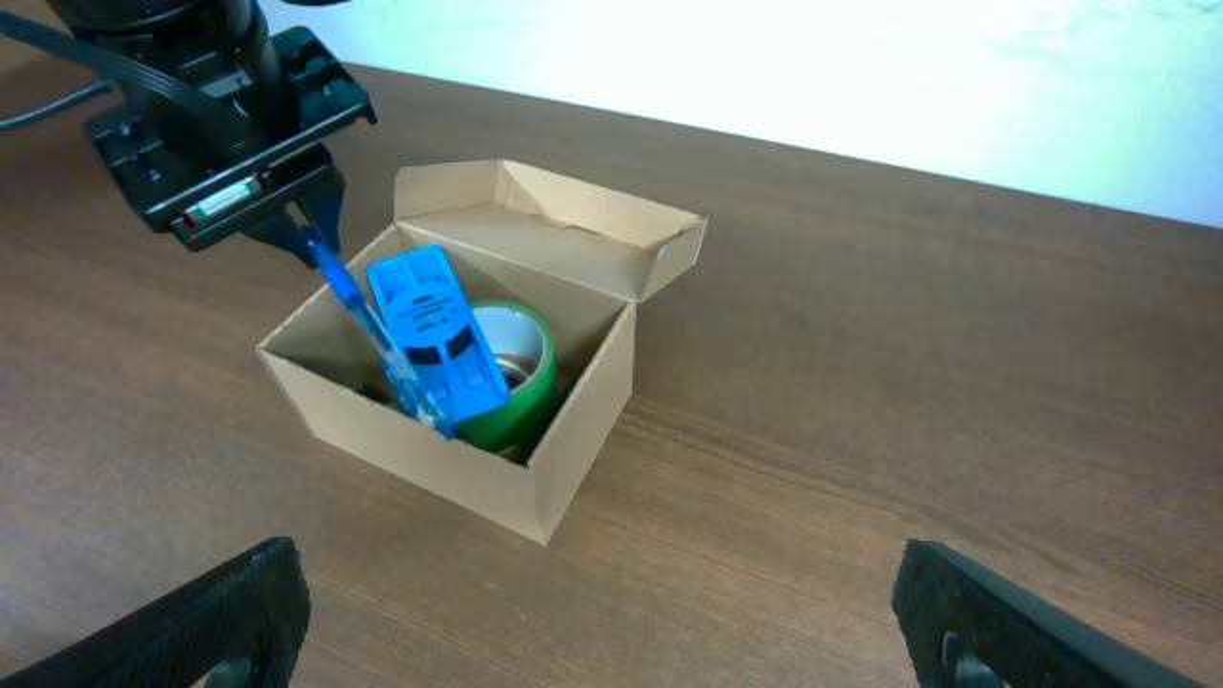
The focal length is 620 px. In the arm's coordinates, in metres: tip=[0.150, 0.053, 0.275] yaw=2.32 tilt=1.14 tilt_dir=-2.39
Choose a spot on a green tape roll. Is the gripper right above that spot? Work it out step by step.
Green tape roll: pixel (511, 427)
Going straight down, the gripper lands: below the image
Offset right in the image ≈ -0.062 m
Offset up in the image ≈ 0.179 m
Image right, in the arm's axes = (cos(yaw), sin(yaw)) = (cos(2.32), sin(2.32)) = (-0.681, 0.732)
Image up, in the arm's axes = (-sin(yaw), cos(yaw)) = (-0.732, -0.681)
Move = offset right * image right + offset up * image up = -0.062 * (-0.681, 0.732) + 0.179 * (-0.732, -0.681) = (-0.089, -0.167) m
Goal = tip + move = (0.150, 0.053) + (-0.089, -0.167) = (0.061, -0.114) m
Length of the move = sqrt((-0.089)^2 + (-0.167)^2) = 0.189 m
Lined up (within 0.02 m)? 0.189 >= 0.02, so no
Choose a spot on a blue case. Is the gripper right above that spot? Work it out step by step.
Blue case: pixel (413, 283)
Going straight down, the gripper lands: below the image
Offset right in the image ≈ -0.131 m
Offset up in the image ≈ 0.264 m
Image right, in the arm's axes = (cos(yaw), sin(yaw)) = (cos(2.32), sin(2.32)) = (-0.681, 0.732)
Image up, in the arm's axes = (-sin(yaw), cos(yaw)) = (-0.732, -0.681)
Move = offset right * image right + offset up * image up = -0.131 * (-0.681, 0.732) + 0.264 * (-0.732, -0.681) = (-0.104, -0.276) m
Goal = tip + move = (0.150, 0.053) + (-0.104, -0.276) = (0.046, -0.223) m
Length of the move = sqrt((-0.104)^2 + (-0.276)^2) = 0.295 m
Lined up (within 0.02 m)? 0.295 >= 0.02, so no
